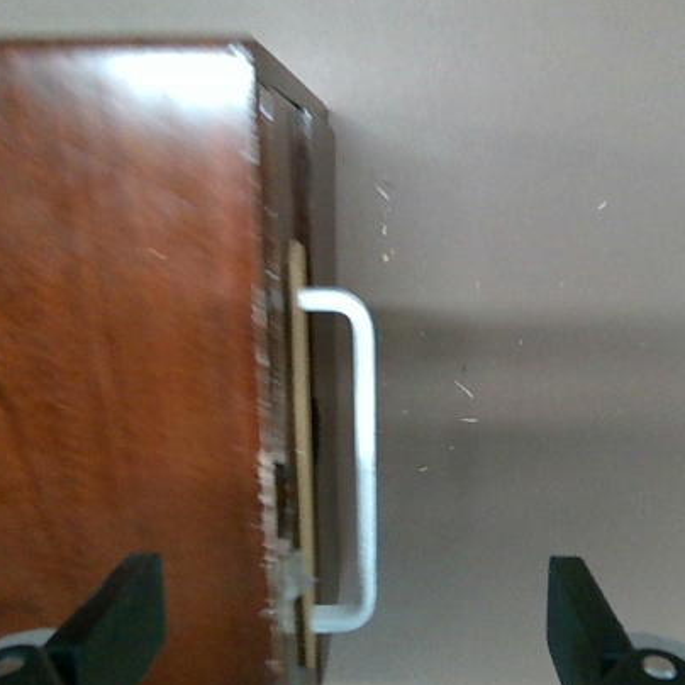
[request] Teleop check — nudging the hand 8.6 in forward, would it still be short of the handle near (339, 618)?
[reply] no
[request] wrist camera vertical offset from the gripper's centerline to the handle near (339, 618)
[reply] down: 3.2 in
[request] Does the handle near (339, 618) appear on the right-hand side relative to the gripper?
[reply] no
